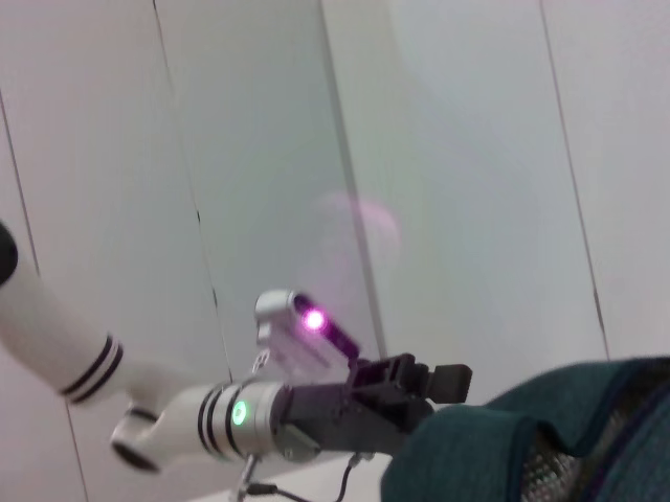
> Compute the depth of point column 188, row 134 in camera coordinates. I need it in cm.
roughly 144.7 cm
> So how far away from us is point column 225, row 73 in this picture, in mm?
roughly 1458 mm
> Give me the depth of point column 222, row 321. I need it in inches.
roughly 57.1 in
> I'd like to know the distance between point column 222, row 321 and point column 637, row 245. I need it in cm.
roughly 98.8 cm
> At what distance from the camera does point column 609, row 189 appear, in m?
roughly 0.687 m
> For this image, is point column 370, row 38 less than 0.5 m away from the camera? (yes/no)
no
